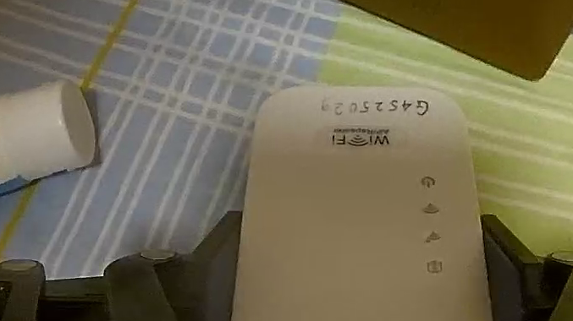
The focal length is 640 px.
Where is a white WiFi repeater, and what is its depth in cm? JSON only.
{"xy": [359, 237], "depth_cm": 12.7}
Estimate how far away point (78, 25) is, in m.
0.220
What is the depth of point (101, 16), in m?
0.223
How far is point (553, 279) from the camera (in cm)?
9.7
